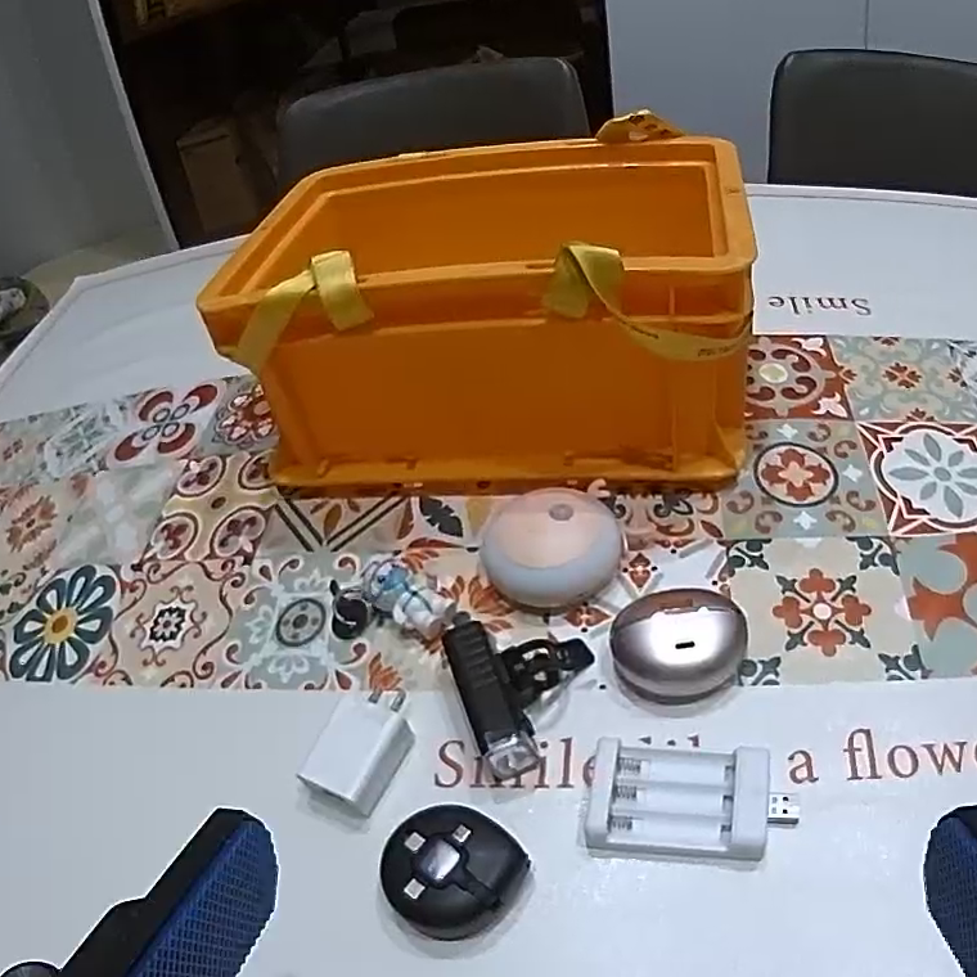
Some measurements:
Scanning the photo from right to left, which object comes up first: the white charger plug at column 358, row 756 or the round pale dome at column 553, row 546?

The round pale dome.

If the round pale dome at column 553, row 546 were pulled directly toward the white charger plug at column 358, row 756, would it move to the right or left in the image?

Left.

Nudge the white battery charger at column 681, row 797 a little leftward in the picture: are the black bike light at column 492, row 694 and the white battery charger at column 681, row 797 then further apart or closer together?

Closer together.

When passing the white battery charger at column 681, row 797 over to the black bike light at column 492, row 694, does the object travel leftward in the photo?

Yes.

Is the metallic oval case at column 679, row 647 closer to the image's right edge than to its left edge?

Yes.

